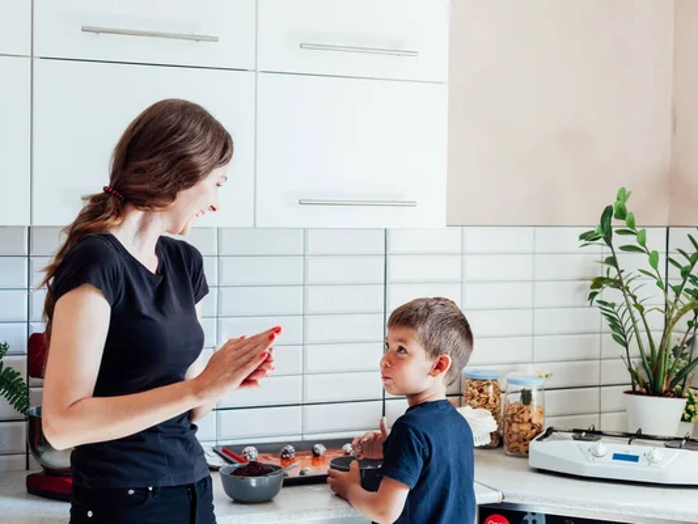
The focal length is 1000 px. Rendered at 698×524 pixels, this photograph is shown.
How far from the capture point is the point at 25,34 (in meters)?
2.17

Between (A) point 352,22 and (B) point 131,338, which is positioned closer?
(B) point 131,338

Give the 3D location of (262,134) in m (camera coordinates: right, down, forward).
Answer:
(-0.21, -0.31, 2.40)

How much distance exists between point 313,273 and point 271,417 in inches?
17.0

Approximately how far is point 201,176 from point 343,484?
2.79 ft

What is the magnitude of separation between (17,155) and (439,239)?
132 centimetres

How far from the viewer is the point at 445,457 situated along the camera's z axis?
6.99ft

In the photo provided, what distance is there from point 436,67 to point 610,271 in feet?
3.39

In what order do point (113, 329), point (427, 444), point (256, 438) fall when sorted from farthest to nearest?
point (256, 438) → point (427, 444) → point (113, 329)

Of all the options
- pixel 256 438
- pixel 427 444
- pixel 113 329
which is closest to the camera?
pixel 113 329

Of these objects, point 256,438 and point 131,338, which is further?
point 256,438

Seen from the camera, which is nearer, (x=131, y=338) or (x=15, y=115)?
(x=131, y=338)

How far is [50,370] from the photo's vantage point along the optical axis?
5.47 ft

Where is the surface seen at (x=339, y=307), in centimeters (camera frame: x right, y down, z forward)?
(-3, 13, 293)

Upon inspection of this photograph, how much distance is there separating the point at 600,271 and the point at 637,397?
1.44 ft

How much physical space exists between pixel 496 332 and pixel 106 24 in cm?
153

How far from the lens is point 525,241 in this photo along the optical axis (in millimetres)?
3121

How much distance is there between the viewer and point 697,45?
3.18m

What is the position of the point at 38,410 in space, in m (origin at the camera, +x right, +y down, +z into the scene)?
(-0.76, 0.36, 2.42)

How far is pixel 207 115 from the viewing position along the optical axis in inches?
72.6

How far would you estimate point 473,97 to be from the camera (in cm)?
304

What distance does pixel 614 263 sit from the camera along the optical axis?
3026 mm

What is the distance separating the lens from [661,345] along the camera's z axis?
295 cm
